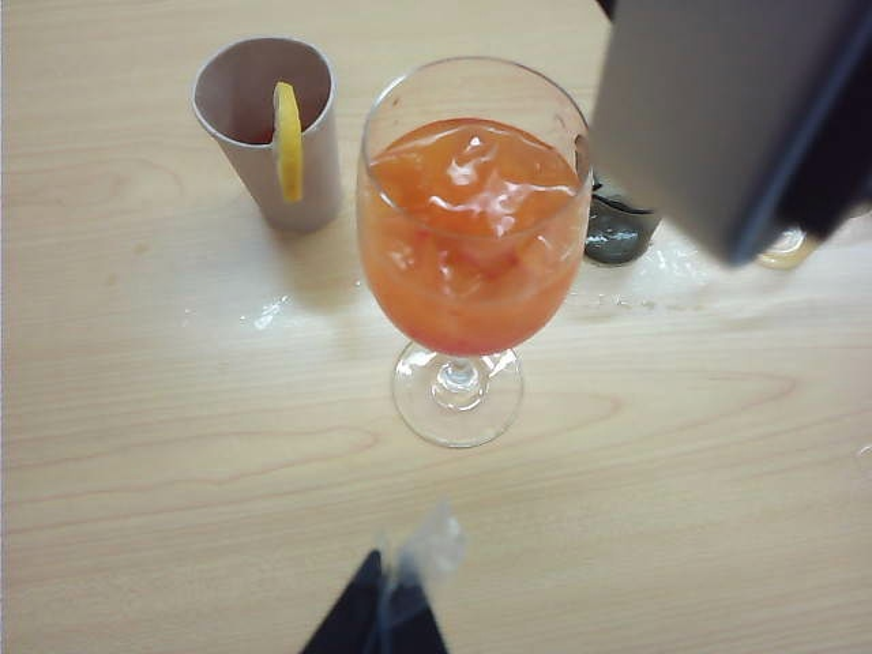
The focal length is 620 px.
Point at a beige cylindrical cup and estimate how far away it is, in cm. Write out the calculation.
Pixel: (232, 98)
Endpoints: (260, 37), (271, 223)
Size in pixels = √((271 − 260)² + (223 − 37)²) = 186 px
Physical size ≈ 10.3 cm
Distance = focal length × physical size / size in pixels = 620 × 10.3 / 186 = 34.3 cm
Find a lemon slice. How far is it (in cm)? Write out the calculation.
Pixel: (289, 135)
Endpoints: (287, 83), (287, 200)
Size in pixels = 200 − 83 = 117 px
Physical size ≈ 5.2 cm
Distance = focal length × physical size / size in pixels = 620 × 5.2 / 117 = 27.6 cm
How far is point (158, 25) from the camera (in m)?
0.462
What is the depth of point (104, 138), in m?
0.418
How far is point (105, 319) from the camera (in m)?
0.363
